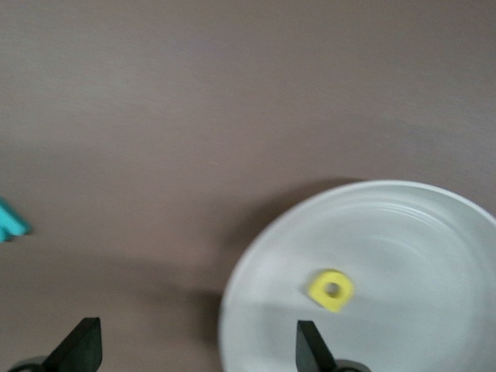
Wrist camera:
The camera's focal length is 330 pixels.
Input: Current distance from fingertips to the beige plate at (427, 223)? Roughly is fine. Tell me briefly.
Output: Something like 0.16 metres.
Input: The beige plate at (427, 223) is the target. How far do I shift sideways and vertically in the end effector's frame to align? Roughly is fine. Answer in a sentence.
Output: The gripper should go 0.14 metres right and 0.04 metres up.
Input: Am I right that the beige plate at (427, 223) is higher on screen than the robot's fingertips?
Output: Yes.
